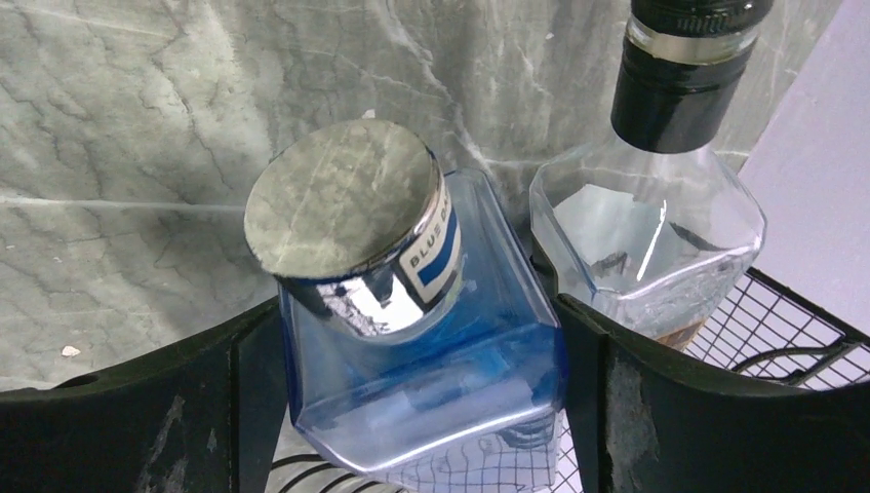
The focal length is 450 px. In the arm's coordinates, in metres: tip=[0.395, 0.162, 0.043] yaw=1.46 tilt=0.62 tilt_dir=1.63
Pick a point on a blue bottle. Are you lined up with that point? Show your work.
Blue bottle: pixel (424, 338)
Where the gripper would land if it went straight down: (426, 300)
Offset right in the picture ~ -0.021 m
Offset up in the picture ~ 0.036 m, ignoring height (the point only appears below the landing spot because of the viewpoint)
Picture right, in the arm's axes = (cos(yaw), sin(yaw)) = (cos(1.46), sin(1.46)) = (0.111, 0.994)
Picture up, in the arm's axes = (-sin(yaw), cos(yaw)) = (-0.994, 0.111)
Move = offset right * picture right + offset up * picture up = -0.021 * (0.111, 0.994) + 0.036 * (-0.994, 0.111) = (-0.038, -0.017) m
Target = tip + move = (0.395, 0.162) + (-0.038, -0.017) = (0.357, 0.145) m
Distance to move = sqrt((-0.038)**2 + (-0.017)**2) = 0.042 m
Lined up (within 0.02 m)? 0.042 >= 0.02, so no
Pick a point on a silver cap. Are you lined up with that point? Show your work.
Silver cap: pixel (352, 225)
Where the gripper would land if it went straight down: (426, 300)
Offset right in the picture ~ -0.029 m
Offset up in the picture ~ 0.068 m
Picture right, in the arm's axes = (cos(yaw), sin(yaw)) = (cos(1.46), sin(1.46)) = (0.111, 0.994)
Picture up, in the arm's axes = (-sin(yaw), cos(yaw)) = (-0.994, 0.111)
Move = offset right * picture right + offset up * picture up = -0.029 * (0.111, 0.994) + 0.068 * (-0.994, 0.111) = (-0.071, -0.021) m
Target = tip + move = (0.395, 0.162) + (-0.071, -0.021) = (0.324, 0.141) m
Distance to move = sqrt((-0.071)**2 + (-0.021)**2) = 0.074 m
Lined up (within 0.02 m)? 0.074 >= 0.02, so no
